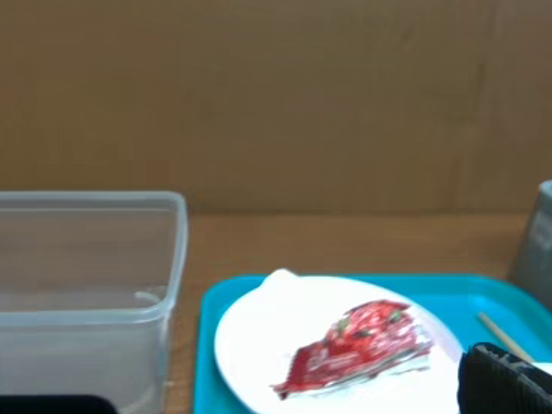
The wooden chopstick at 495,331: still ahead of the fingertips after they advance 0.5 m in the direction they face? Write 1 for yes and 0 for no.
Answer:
0
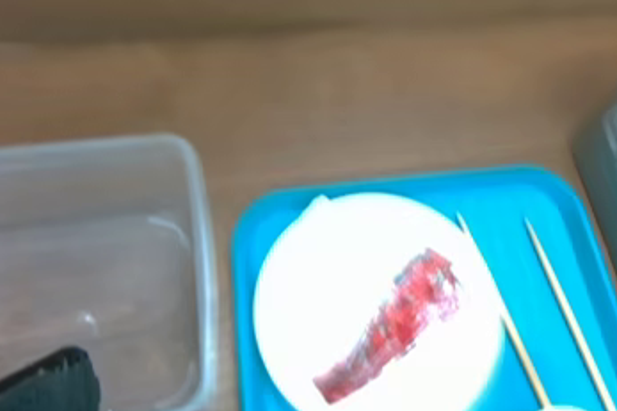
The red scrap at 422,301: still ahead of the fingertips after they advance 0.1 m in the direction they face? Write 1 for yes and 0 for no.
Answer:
1
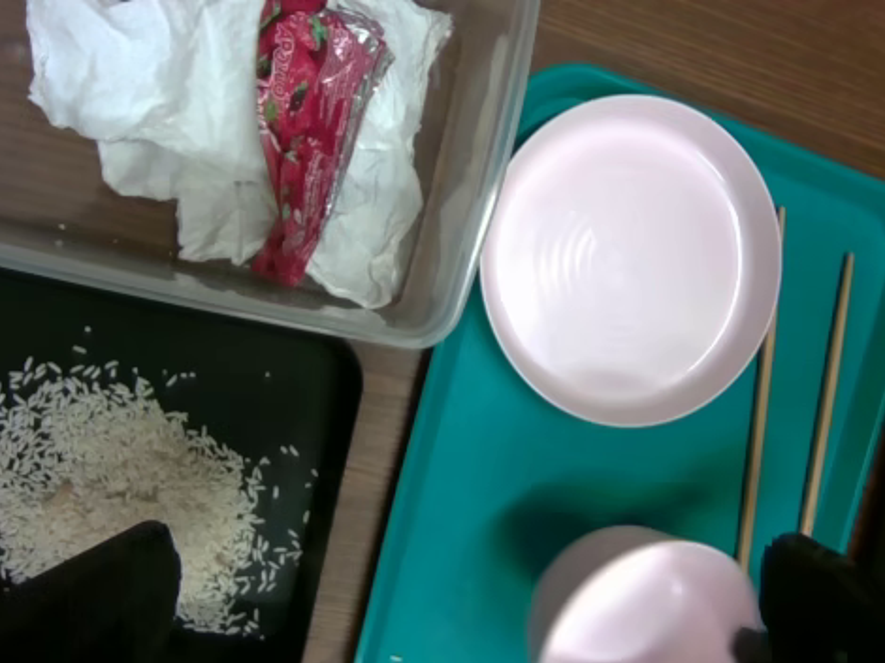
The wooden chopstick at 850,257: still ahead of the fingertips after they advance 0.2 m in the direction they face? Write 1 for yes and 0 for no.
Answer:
1
